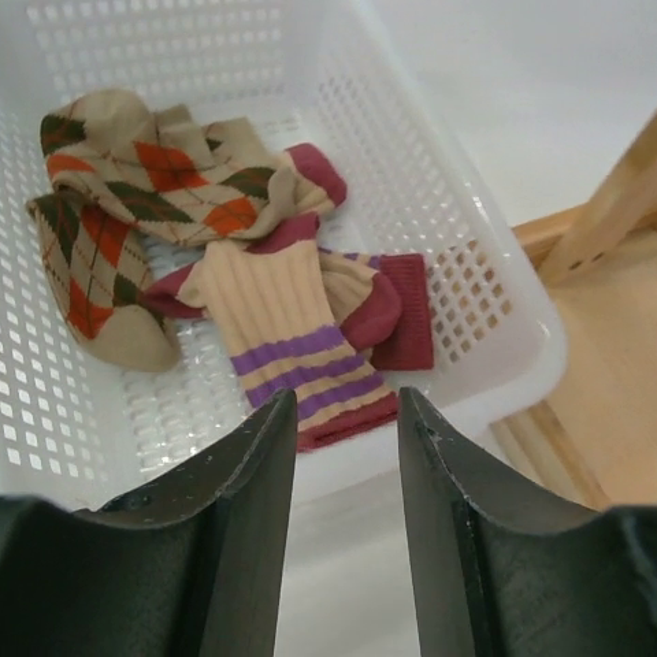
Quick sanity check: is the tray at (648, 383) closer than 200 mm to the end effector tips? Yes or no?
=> No.
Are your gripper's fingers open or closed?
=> They are open, with a gap between the tips.
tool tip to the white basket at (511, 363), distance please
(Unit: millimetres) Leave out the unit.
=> 159
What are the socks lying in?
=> A white perforated plastic basket
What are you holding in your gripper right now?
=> Nothing
